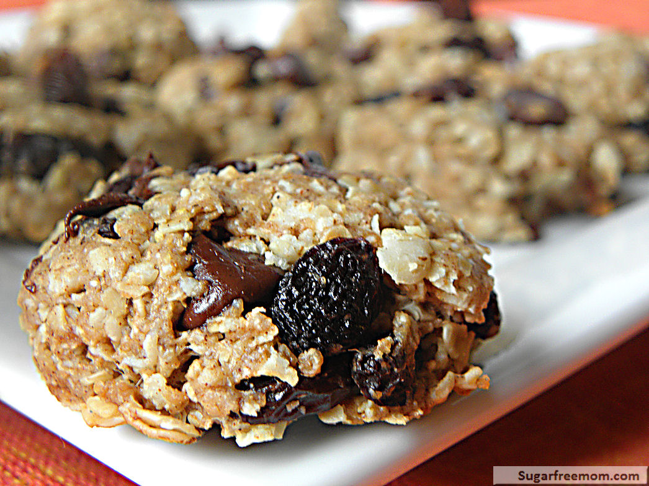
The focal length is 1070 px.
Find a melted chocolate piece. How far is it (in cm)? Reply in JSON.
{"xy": [302, 392], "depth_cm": 11.6}
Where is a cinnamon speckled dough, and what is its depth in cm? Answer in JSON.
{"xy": [219, 359], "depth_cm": 11.7}
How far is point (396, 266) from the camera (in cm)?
12.2
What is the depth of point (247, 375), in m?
0.116
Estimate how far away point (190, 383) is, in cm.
11.7
